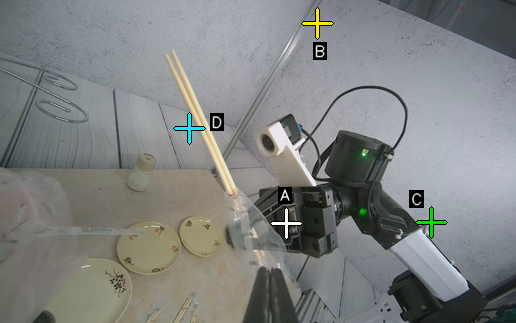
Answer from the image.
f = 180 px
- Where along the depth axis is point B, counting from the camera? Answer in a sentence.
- The depth of point B is 74.1 cm.
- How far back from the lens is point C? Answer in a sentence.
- The depth at point C is 57.3 cm.
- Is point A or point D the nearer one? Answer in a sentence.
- Depth-wise, of point A and point D, the nearer is point A.
